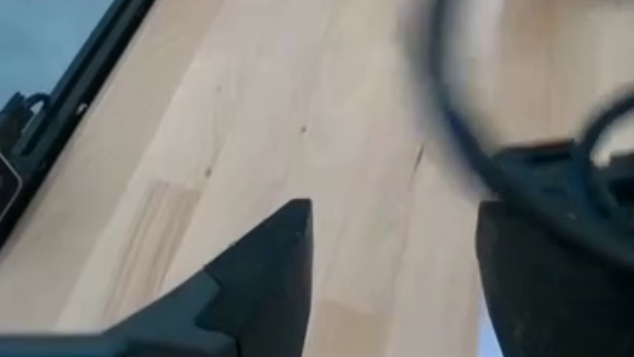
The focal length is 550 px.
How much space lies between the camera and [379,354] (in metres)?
0.338

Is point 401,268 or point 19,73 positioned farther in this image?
point 19,73

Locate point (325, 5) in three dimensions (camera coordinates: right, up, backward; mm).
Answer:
(8, 149, -465)

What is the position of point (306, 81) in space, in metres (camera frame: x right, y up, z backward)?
(-0.007, 0.076, -0.425)

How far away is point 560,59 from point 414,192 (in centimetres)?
20.5

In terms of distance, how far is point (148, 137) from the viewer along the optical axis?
1.264ft

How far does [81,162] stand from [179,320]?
338mm

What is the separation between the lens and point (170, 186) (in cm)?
37.0

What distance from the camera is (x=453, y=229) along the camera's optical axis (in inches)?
15.10

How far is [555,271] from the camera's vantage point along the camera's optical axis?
76mm

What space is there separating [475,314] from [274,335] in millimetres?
307

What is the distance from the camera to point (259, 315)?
2.73 inches

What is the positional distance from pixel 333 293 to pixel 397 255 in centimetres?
5.2

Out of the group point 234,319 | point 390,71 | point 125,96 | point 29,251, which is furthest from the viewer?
point 390,71

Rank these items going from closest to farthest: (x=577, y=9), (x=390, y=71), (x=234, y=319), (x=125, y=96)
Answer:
1. (x=234, y=319)
2. (x=125, y=96)
3. (x=390, y=71)
4. (x=577, y=9)

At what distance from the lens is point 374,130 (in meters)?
0.413

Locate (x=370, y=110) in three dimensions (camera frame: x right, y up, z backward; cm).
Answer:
(4.2, 5.3, -42.0)

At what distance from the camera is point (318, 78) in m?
0.428

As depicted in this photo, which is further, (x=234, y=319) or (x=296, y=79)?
(x=296, y=79)

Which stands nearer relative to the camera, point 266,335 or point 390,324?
point 266,335

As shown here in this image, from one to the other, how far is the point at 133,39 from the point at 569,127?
35.6 centimetres

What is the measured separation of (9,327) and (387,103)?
0.950ft

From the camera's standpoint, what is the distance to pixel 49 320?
0.322 metres
